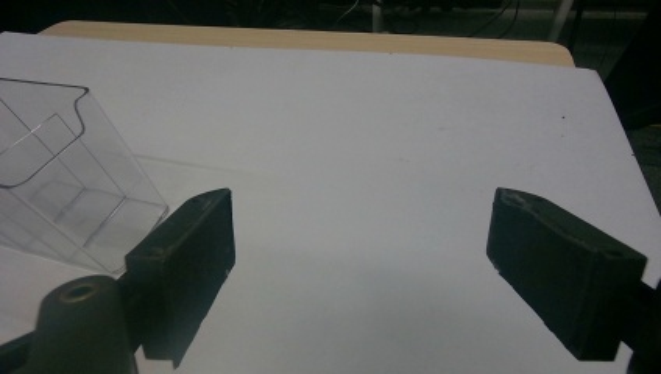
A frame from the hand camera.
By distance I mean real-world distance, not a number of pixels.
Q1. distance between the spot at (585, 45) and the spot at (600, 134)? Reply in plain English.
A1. About 164 cm, straight-line.

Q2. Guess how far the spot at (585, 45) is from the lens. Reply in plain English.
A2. Close to 149 cm.

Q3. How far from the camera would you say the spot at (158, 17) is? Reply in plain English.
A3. Close to 138 cm.

